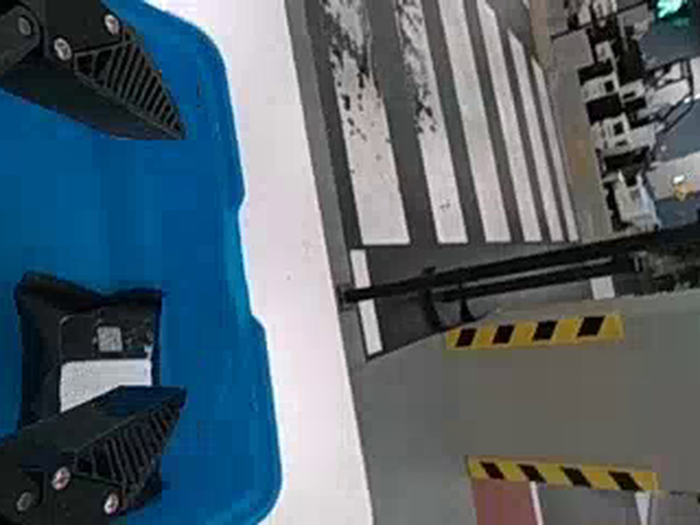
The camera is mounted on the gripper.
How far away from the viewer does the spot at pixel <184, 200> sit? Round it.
13 inches.
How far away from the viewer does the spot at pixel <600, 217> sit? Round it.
251 inches.
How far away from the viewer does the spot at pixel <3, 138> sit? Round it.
11 inches.
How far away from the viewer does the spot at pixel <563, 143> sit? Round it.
237 inches.
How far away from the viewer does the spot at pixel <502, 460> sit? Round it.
88 inches.
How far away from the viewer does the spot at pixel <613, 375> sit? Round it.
76 inches.
